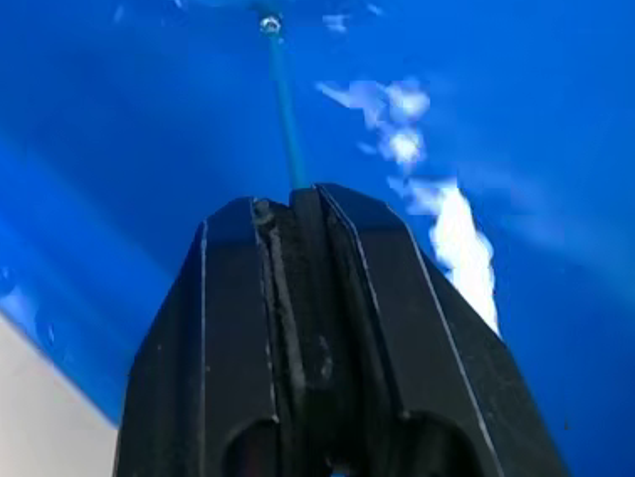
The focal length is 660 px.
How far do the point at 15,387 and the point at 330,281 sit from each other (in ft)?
0.385

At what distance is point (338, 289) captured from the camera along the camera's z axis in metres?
0.072

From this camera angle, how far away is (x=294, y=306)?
69 millimetres

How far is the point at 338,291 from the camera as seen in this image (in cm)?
7.1

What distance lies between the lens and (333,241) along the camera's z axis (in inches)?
3.01

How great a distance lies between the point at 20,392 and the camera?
0.157 meters

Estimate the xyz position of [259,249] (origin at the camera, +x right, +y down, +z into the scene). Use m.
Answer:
(-0.006, 0.001, 0.072)

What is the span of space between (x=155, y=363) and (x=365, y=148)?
0.336 feet

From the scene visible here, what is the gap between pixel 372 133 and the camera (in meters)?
0.155

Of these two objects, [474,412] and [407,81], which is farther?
[407,81]

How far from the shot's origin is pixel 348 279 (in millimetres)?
70

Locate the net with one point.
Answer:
(284, 113)

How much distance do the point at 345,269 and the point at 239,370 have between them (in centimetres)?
1.8

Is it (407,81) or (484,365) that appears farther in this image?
(407,81)

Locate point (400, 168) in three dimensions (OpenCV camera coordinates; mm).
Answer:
(19, -16, 156)

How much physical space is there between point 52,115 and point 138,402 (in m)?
0.112

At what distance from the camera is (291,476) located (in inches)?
2.49

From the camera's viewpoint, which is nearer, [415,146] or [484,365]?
[484,365]
